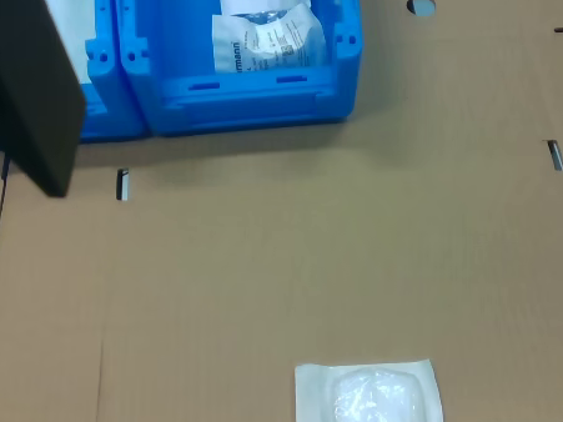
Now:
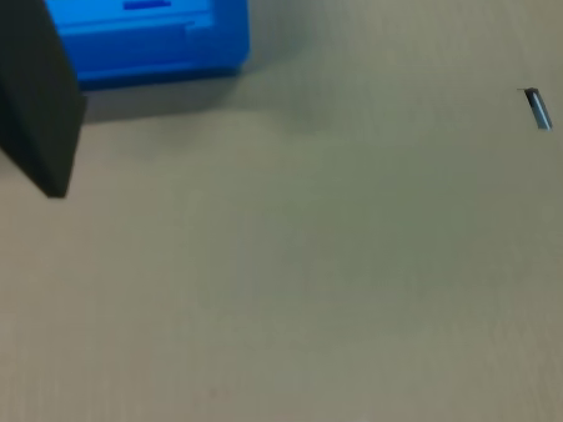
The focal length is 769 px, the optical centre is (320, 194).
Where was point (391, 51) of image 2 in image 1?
[452, 108]
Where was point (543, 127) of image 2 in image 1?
[559, 169]
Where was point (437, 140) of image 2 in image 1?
[483, 175]
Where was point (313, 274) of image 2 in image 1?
[395, 263]
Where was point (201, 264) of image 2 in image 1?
[320, 253]
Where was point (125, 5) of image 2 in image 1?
[277, 80]
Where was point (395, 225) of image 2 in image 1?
[450, 233]
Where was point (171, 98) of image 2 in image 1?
[298, 137]
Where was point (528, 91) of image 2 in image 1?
[550, 142]
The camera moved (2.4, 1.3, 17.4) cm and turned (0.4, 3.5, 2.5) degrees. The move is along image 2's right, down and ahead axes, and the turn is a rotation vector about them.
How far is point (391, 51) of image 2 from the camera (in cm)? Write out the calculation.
Match in image 1: (452, 108)
Lens distortion: small
With the camera's turn undone = (452, 108) rotated by (-0.4, -3.5, -2.5) degrees = (400, 110)
Disparity in y = 110 - 51 = 59 px
Pixels from centre = 110 - 194 = -84 px
Depth = (focal length * move down - pixels from centre * move ahead) / disparity = (769 * 1.3 - (-84) * 17.4) / 59 = (999.7 - (-1461.6)) / 59 = 2461.3 / 59 = 41.7 cm
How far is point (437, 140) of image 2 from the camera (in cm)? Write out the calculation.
Match in image 1: (483, 175)
Lens distortion: small
With the camera's turn undone = (483, 175) rotated by (-0.4, -3.5, -2.5) degrees = (434, 175)
Disparity in y = 175 - 140 = 35 px
Pixels from centre = 175 - 194 = -19 px
Depth = (focal length * move down - pixels from centre * move ahead) / disparity = (769 * 1.3 - (-19) * 17.4) / 35 = (999.7 - (-330.6)) / 35 = 1330.3 / 35 = 38.0 cm
